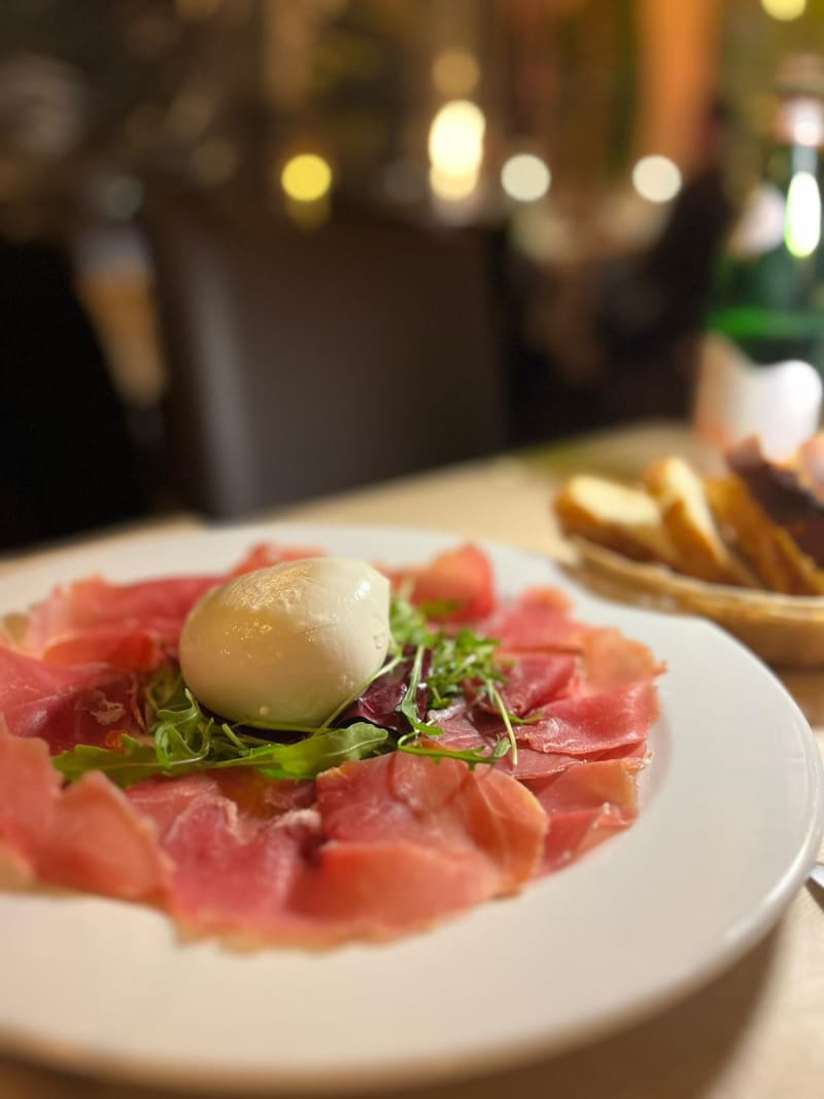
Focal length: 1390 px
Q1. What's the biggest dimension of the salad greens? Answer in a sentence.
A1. Based on the photo, the length of the salad greens is estimated at 15.5 cm.

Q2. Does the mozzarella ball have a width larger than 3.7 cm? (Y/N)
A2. Y

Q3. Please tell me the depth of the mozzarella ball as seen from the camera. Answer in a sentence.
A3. From the lens, the mozzarella ball is about 48.5 cm away.

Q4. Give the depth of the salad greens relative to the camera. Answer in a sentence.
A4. The depth of the salad greens is 46.2 cm.

